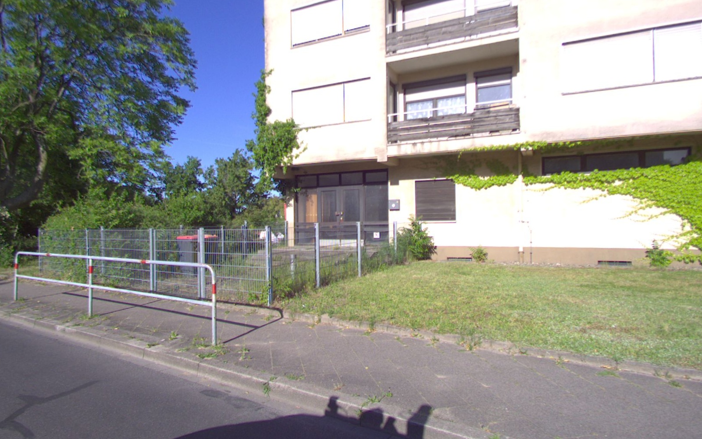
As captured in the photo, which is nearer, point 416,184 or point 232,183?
point 416,184

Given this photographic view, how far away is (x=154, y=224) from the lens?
11.4 meters

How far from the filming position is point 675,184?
1199 cm

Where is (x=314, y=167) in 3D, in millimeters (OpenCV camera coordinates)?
(-1373, -1888, 16149)

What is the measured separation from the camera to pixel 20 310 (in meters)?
7.47

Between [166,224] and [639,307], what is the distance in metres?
10.6

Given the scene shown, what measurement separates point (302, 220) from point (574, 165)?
31.8 ft

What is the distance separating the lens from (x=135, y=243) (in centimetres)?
1074

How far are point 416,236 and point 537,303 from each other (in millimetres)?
7196

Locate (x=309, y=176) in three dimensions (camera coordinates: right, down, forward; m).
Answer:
(-1.57, -1.59, 16.52)

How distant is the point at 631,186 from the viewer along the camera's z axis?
1242 cm

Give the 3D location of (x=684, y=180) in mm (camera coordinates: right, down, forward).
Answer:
(8627, -988, 11931)

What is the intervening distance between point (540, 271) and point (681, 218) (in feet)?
13.8

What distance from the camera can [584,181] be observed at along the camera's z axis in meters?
12.9

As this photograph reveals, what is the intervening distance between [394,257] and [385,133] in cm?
407

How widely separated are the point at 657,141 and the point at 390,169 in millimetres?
7456

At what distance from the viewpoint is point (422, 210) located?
1483 cm

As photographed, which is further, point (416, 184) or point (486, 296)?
point (416, 184)

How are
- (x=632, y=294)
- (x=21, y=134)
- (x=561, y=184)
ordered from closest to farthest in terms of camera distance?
(x=632, y=294), (x=561, y=184), (x=21, y=134)

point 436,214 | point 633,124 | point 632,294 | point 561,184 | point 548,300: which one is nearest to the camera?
point 548,300

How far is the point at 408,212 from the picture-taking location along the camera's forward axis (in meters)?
14.9

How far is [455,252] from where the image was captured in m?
14.3

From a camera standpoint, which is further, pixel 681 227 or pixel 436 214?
pixel 436 214
